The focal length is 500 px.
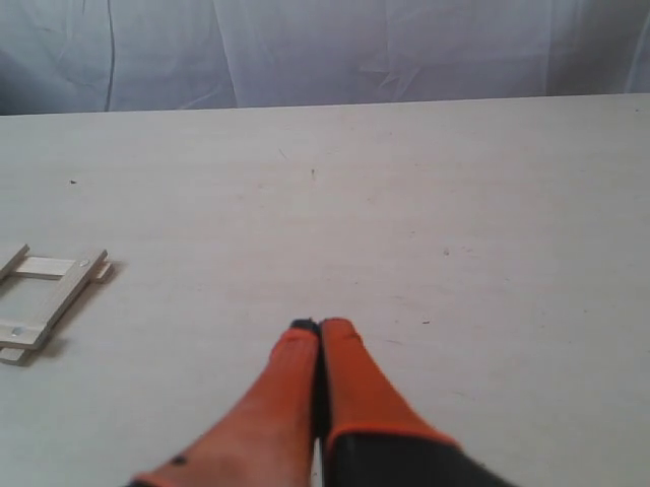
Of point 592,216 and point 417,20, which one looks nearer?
point 592,216

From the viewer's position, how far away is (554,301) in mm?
358

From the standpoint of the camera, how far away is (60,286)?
0.39 metres

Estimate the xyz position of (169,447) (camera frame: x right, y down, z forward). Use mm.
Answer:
(-89, 131, 292)

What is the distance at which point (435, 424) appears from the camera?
0.29 metres

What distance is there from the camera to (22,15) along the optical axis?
77.5 cm

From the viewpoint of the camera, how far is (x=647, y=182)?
1.526ft

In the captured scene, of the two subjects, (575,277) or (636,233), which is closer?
(575,277)

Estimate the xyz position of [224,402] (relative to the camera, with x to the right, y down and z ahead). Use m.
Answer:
(-0.061, 0.112, 0.313)

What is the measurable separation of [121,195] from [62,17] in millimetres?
423

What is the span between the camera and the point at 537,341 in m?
0.33

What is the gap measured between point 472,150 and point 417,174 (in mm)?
75

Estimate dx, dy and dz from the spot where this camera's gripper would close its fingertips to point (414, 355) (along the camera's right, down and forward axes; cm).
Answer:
(6.0, 5.6, 21.0)

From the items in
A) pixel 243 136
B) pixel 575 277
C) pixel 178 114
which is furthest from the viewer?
pixel 178 114

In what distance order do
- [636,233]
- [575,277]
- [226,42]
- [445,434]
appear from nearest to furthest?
[445,434] → [575,277] → [636,233] → [226,42]

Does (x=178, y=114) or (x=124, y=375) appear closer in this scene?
(x=124, y=375)

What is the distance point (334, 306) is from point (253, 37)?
20.42 inches

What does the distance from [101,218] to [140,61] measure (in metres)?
0.40

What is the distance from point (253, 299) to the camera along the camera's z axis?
38.3cm

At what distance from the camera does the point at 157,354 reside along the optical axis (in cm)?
34.8

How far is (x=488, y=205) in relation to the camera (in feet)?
1.49

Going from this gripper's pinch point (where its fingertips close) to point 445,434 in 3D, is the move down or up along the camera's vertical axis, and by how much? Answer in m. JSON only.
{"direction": "down", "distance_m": 0.088}

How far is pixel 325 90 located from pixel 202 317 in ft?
1.63

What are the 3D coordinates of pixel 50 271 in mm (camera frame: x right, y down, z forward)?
(-225, 41, 416)

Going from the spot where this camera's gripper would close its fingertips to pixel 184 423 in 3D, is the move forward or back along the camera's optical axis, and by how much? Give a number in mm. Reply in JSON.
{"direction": "forward", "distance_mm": 184}

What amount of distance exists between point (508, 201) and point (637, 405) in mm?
208

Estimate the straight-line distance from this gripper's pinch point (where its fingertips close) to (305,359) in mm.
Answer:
26
